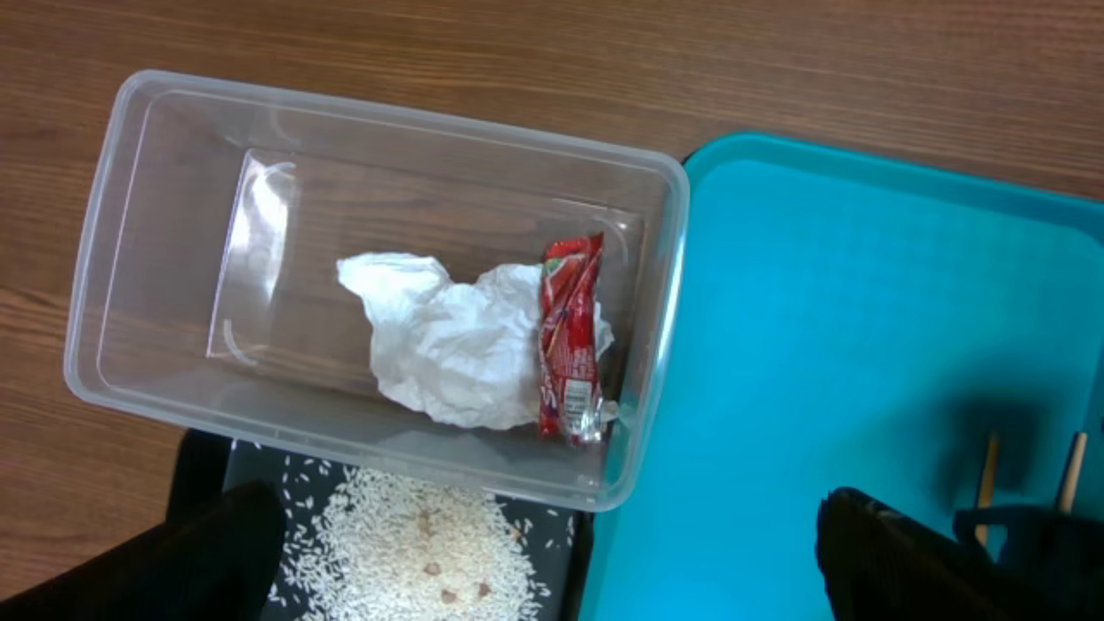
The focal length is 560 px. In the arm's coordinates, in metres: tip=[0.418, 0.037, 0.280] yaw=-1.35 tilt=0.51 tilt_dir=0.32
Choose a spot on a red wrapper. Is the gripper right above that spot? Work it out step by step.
Red wrapper: pixel (573, 257)
Going straight down, the gripper lands at: (573, 385)
Offset right in the image: about -0.001 m
Offset up in the image: about 0.079 m
Image right, in the arm's axes = (cos(yaw), sin(yaw)) = (cos(-1.35), sin(-1.35)) = (0.219, -0.976)
Image up, in the arm's axes = (-sin(yaw), cos(yaw)) = (0.976, 0.219)
Move = offset right * image right + offset up * image up = -0.001 * (0.219, -0.976) + 0.079 * (0.976, 0.219) = (0.077, 0.018) m
Target = tip + move = (0.418, 0.037) + (0.077, 0.018) = (0.495, 0.055) m
Length of the move = sqrt(0.077^2 + 0.018^2) = 0.079 m
Lined up (within 0.02 m)? 0.079 >= 0.02, so no
